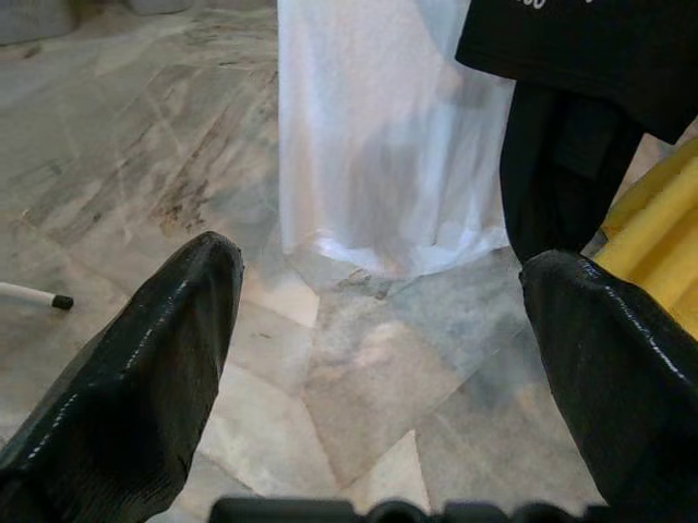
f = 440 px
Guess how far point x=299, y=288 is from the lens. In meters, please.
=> 0.928 meters
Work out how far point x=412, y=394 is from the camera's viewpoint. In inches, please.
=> 30.7 inches
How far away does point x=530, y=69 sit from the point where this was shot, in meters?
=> 0.389 meters
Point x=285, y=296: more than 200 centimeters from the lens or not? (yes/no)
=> no
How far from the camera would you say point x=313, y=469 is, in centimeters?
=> 71.6 centimeters
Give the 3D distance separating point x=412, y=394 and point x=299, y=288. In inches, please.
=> 12.5 inches
